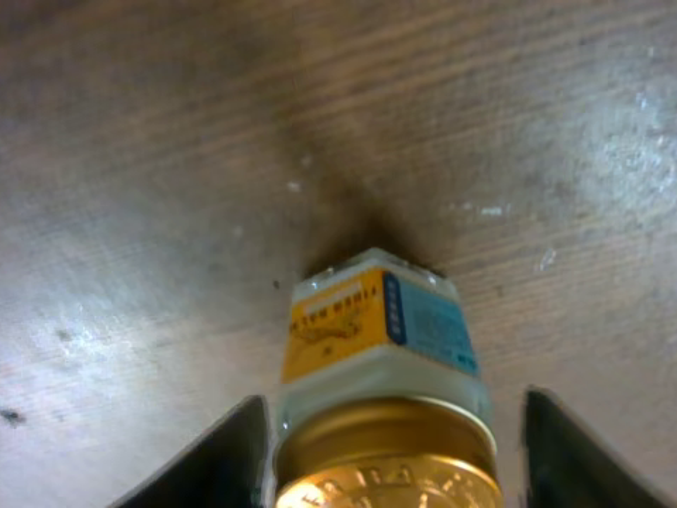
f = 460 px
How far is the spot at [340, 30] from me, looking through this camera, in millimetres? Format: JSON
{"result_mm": 79}

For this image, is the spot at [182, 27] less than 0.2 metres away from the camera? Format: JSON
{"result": true}

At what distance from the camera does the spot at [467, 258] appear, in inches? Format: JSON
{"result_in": 4.2}

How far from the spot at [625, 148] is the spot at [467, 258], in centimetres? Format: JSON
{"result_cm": 4.1}

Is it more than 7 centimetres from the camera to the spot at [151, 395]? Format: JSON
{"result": true}

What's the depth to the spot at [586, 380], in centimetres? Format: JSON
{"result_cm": 13.2}

